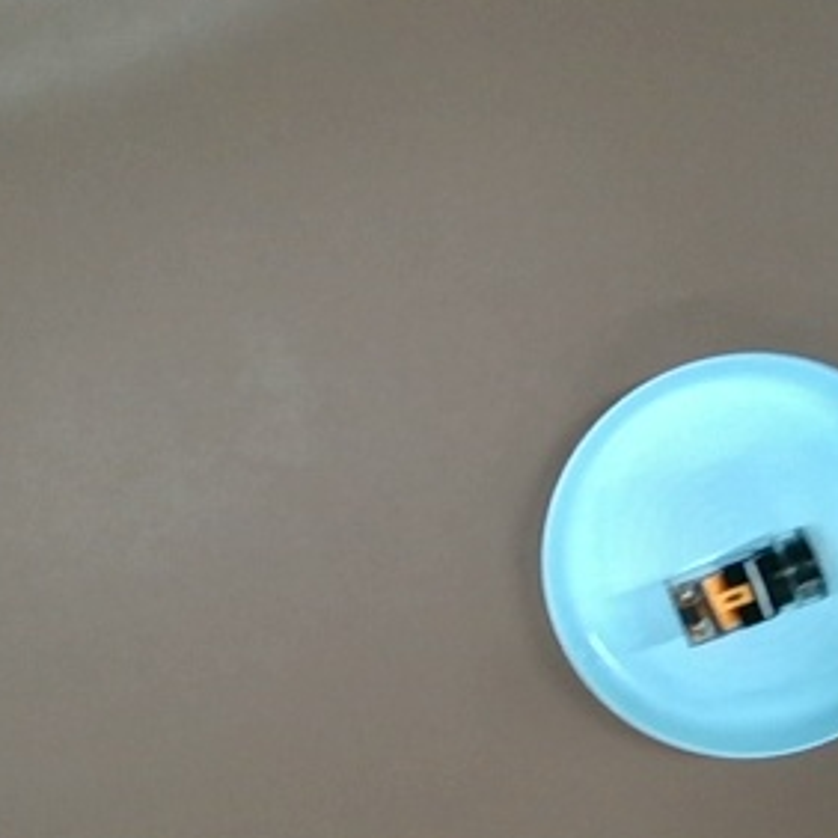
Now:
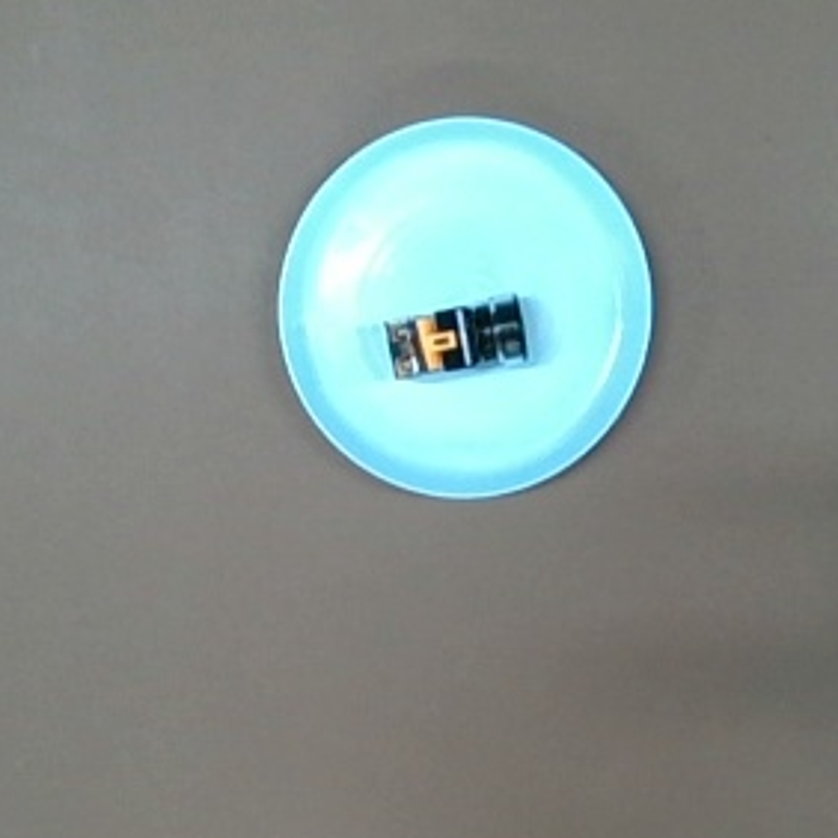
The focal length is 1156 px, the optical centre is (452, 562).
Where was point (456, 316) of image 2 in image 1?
[745, 568]
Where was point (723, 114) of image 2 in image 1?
out of view
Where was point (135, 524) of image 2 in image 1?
[414, 824]
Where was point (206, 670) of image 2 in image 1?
out of view
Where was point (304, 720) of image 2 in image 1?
out of view
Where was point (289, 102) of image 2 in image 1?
[527, 366]
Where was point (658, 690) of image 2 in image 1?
out of view
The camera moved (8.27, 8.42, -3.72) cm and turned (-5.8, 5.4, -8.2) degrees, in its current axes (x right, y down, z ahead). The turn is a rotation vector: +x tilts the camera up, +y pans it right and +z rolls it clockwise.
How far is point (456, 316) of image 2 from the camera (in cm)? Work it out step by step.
In image 1: (745, 568)
Lens distortion: small
Without the rotation = (745, 568) rotated by (5.8, -5.4, 8.2) degrees = (637, 485)
Parallax in x = 637 - 456 = 181 px
Pixels from centre = 637 - 452 = 185 px
Depth = (focal length * move right - pixels from centre * move ahead) / parallax = (1156 * 8.27 - 185 * (-3.72)) / 181 = (9560.12 - (-688.2)) / 181 = 10248.32 / 181 = 56.6 cm
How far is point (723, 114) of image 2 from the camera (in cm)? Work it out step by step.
In image 1: out of view, so can't triangulate
Depth ≈ 56.4 cm
